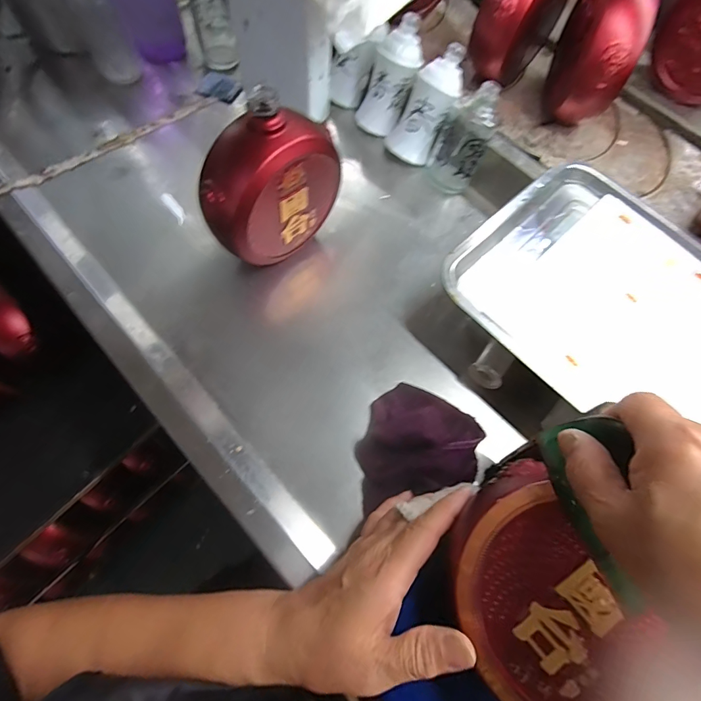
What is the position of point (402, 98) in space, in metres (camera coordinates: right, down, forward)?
(0.065, -0.311, 0.490)

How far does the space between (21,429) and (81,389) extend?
3.40 inches

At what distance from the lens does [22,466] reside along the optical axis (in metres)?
0.55

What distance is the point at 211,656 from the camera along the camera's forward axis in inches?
9.25

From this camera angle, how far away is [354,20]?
31.6 centimetres

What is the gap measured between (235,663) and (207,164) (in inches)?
14.00

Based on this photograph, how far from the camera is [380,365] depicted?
0.39 meters

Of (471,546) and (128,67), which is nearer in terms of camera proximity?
(471,546)

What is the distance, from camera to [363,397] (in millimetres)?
371

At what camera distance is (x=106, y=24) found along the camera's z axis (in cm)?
47.6

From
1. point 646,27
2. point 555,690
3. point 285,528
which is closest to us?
point 555,690

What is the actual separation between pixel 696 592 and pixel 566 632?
0.298 ft

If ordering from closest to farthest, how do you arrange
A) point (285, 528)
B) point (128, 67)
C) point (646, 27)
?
point (285, 528), point (646, 27), point (128, 67)

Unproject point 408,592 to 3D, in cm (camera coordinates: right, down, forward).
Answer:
(3.5, 14.5, 23.8)

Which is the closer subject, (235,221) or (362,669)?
(362,669)

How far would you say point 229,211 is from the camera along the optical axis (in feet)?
1.09

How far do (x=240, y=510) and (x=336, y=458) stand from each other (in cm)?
8.8

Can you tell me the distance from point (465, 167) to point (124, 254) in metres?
0.49

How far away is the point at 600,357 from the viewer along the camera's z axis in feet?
1.17

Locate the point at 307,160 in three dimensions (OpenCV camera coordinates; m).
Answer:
(-0.037, -0.163, 0.340)

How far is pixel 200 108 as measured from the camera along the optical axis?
520 mm

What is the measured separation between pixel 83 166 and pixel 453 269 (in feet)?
1.45

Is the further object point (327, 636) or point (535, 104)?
point (535, 104)
